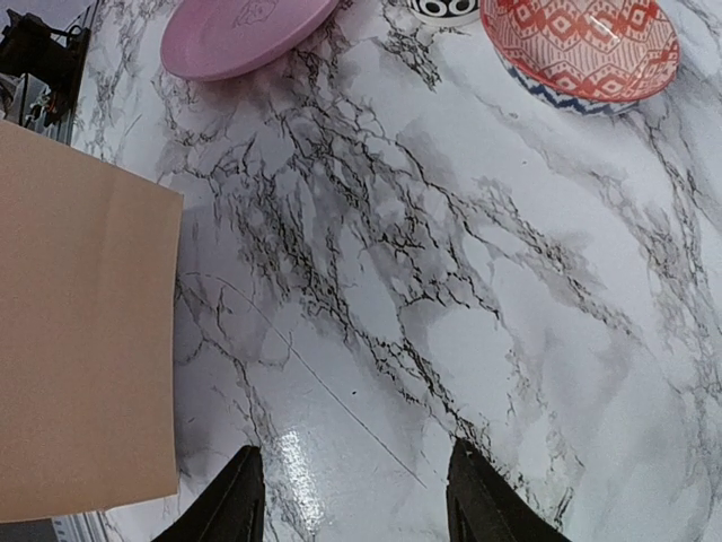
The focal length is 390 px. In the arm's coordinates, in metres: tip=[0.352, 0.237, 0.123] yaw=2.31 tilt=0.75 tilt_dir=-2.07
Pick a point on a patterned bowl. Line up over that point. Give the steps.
Patterned bowl: pixel (590, 57)
Going straight down, the gripper lands at: (415, 413)
Offset right in the image ≈ 0.134 m
Offset up in the image ≈ 0.207 m
Image right, in the arm's axes = (cos(yaw), sin(yaw)) = (cos(2.31), sin(2.31)) = (-0.674, 0.739)
Image up, in the arm's axes = (-sin(yaw), cos(yaw)) = (-0.739, -0.674)
Move = offset right × image right + offset up × image up = 0.134 × (-0.674, 0.739) + 0.207 × (-0.739, -0.674) = (-0.243, -0.040) m
Target = tip + move = (0.352, 0.237) + (-0.243, -0.040) = (0.109, 0.197) m
Length of the move = √((-0.243)² + (-0.040)²) = 0.246 m
Already lined up (within 0.02 m)? 0.246 ≥ 0.02, so no
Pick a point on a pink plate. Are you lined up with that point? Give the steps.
Pink plate: pixel (217, 40)
Going straight down, the gripper lands at: (415, 413)
Offset right in the image ≈ -0.164 m
Offset up in the image ≈ 0.316 m
Image right, in the arm's axes = (cos(yaw), sin(yaw)) = (cos(2.31), sin(2.31)) = (-0.674, 0.739)
Image up, in the arm's axes = (-sin(yaw), cos(yaw)) = (-0.739, -0.674)
Move = offset right × image right + offset up × image up = -0.164 × (-0.674, 0.739) + 0.316 × (-0.739, -0.674) = (-0.123, -0.334) m
Target = tip + move = (0.352, 0.237) + (-0.123, -0.334) = (0.229, -0.097) m
Length of the move = √((-0.123)² + (-0.334)²) = 0.356 m
Lined up (within 0.02 m)? 0.356 ≥ 0.02, so no
